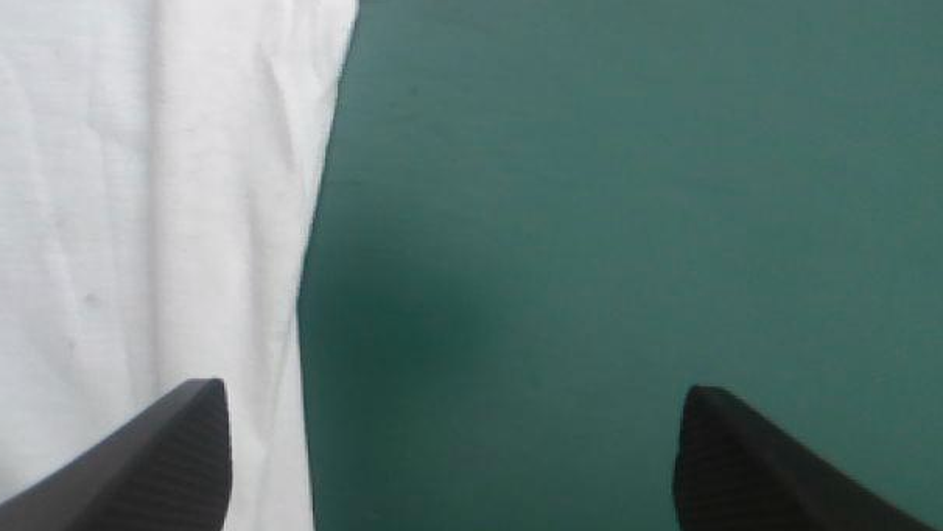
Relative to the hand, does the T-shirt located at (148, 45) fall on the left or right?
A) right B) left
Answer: B)
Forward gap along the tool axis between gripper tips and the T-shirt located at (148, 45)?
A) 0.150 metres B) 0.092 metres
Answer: A)
